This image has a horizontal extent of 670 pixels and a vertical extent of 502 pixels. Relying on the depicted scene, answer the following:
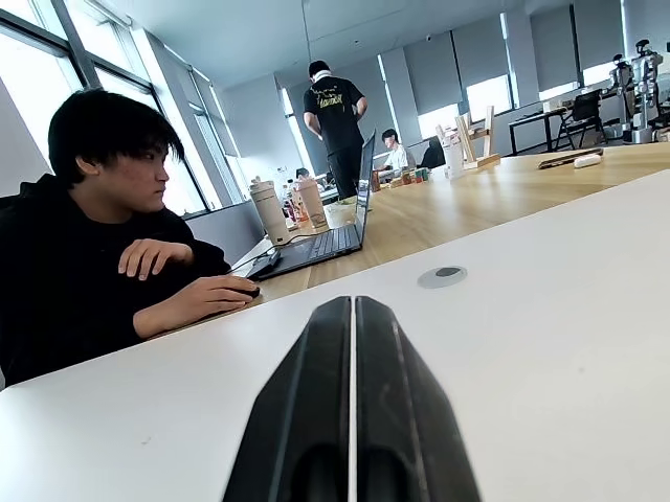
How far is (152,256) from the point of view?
1.975 ft

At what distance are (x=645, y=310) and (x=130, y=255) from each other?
2.318ft

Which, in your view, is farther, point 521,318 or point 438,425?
point 521,318

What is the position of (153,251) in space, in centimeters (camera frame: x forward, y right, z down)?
(60.7, -36.1, -4.0)

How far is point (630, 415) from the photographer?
15.0 centimetres

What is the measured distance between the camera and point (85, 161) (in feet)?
1.97

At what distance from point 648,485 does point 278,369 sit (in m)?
0.16

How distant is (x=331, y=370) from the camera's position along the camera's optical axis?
63 mm

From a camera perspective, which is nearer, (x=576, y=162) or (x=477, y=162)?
(x=576, y=162)

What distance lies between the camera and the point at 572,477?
13.4 cm

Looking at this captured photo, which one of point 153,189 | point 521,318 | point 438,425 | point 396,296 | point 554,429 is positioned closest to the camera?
point 438,425

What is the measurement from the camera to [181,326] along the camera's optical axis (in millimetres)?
525

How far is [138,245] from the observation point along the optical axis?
604mm

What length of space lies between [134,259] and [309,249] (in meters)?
0.35

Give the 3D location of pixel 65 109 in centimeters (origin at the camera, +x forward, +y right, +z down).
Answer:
(58.2, -51.3, -30.3)

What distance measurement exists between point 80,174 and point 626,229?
0.87 m

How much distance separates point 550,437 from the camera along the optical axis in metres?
0.15

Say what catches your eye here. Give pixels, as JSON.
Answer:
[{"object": "laptop", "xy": [335, 234]}]
